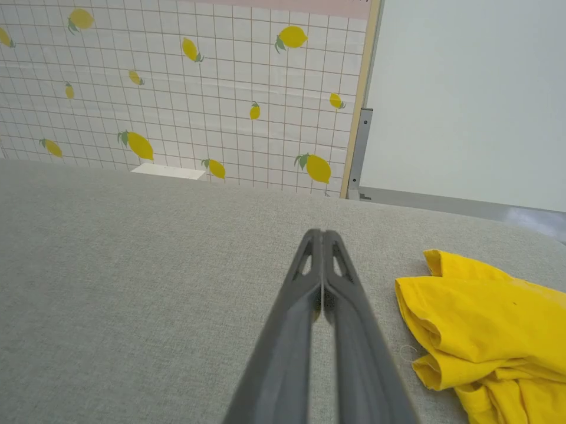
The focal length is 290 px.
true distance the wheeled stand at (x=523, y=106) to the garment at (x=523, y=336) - 1008 mm
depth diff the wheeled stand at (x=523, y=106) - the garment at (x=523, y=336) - 676 mm
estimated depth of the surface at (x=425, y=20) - 791 mm
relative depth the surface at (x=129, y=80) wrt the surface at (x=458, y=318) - 683 mm
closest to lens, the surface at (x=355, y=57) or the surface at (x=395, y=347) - the surface at (x=395, y=347)
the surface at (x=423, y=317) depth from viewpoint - 204 mm
